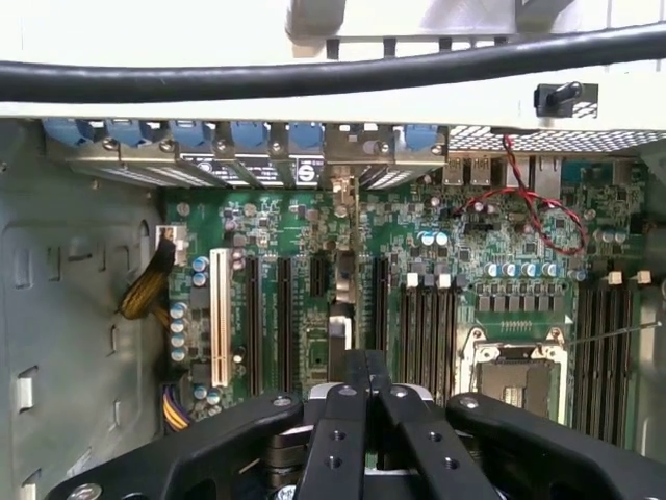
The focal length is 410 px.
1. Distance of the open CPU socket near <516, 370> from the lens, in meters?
Measured from the camera, the open CPU socket near <516, 370> is 0.278 m away.
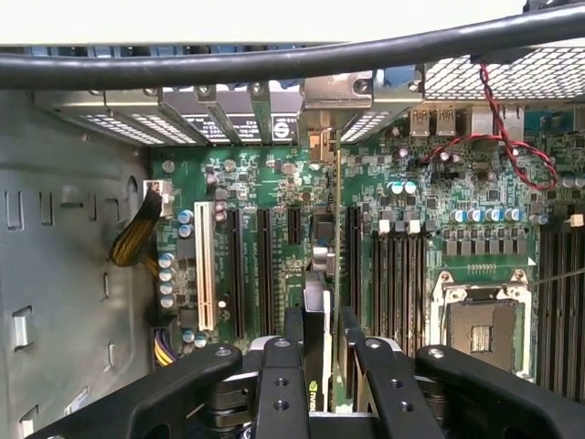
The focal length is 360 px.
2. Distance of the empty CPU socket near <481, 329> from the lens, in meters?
Measured from the camera, the empty CPU socket near <481, 329> is 0.261 m away.
